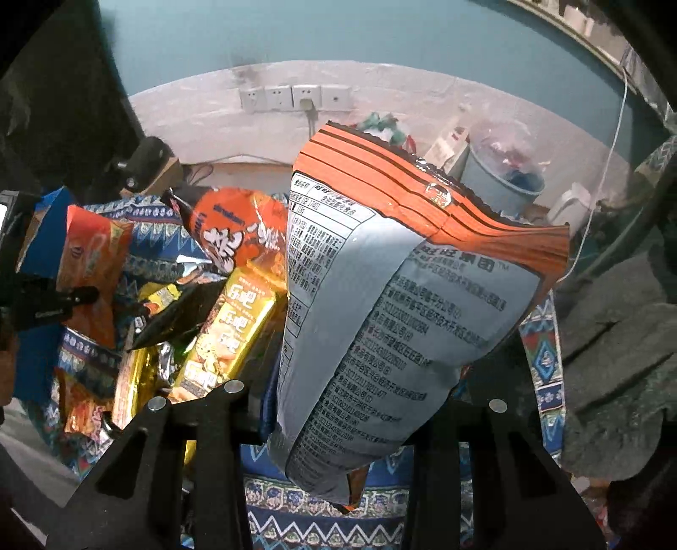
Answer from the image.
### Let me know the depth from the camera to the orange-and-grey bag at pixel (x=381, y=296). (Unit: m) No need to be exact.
Around 0.06 m.

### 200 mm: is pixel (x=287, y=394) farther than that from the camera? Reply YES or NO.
NO.

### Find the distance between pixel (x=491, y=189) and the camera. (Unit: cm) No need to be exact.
Around 52 cm.

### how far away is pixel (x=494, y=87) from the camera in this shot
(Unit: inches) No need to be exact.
Around 18 in.

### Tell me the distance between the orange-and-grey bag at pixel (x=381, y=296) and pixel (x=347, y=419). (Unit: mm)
Around 33 mm.

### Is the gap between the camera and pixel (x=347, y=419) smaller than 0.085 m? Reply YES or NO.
YES.

